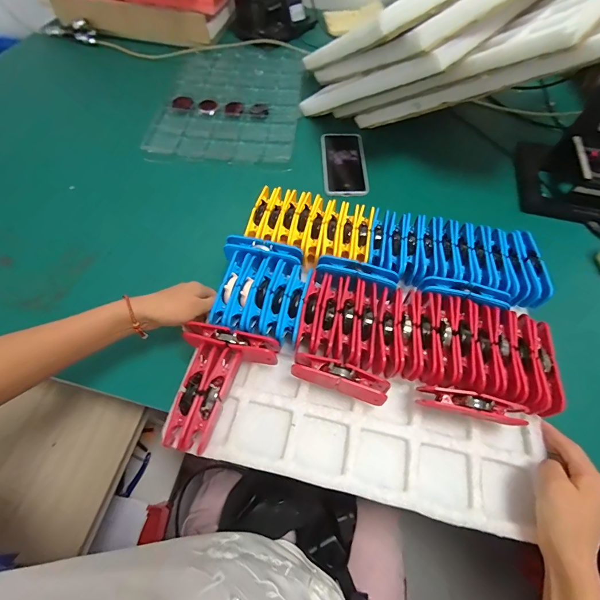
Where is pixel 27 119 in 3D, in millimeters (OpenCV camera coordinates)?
(-760, -504, 899)

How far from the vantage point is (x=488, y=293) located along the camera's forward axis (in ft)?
1.375

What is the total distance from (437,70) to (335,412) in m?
0.489

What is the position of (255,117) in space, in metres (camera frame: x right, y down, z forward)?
(-0.098, -0.404, 0.713)

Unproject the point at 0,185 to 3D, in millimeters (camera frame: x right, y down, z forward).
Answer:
(-835, -319, 900)

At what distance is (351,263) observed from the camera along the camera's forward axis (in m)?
0.439

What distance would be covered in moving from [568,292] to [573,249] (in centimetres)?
7.5

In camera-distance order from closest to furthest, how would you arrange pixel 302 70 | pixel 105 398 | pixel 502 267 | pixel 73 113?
pixel 502 267 → pixel 105 398 → pixel 302 70 → pixel 73 113

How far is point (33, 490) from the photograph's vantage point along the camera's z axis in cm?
44.2

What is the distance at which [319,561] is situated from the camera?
0.458 meters

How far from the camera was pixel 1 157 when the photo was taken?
0.918 meters

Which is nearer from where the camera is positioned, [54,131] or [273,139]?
[273,139]

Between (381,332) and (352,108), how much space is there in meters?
0.487

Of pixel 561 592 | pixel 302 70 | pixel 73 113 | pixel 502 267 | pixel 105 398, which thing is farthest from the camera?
pixel 73 113

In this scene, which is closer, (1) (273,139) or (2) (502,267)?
(2) (502,267)

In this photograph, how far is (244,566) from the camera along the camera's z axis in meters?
0.307

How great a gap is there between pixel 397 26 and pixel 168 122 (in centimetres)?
48.1

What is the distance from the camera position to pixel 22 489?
1.459 feet

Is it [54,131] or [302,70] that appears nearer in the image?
[302,70]

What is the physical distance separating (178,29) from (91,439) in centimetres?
94.4

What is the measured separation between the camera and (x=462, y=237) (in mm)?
461

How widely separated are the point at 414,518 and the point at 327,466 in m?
0.912

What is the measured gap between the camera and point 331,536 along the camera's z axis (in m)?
0.473
